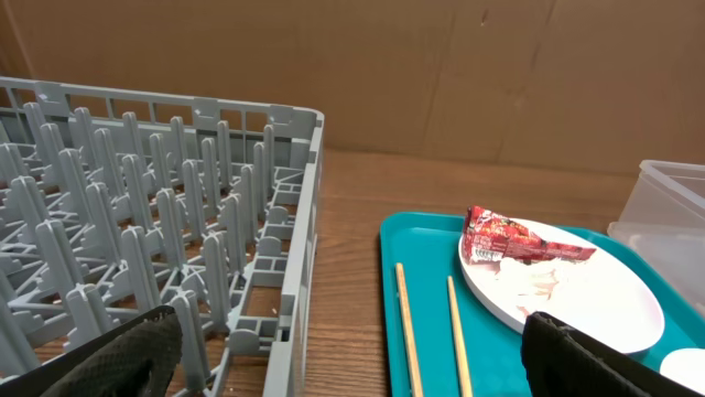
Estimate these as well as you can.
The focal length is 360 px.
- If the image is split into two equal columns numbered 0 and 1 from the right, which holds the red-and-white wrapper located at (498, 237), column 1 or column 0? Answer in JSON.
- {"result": "column 0"}
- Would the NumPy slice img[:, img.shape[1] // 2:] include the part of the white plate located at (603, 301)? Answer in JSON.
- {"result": "yes"}
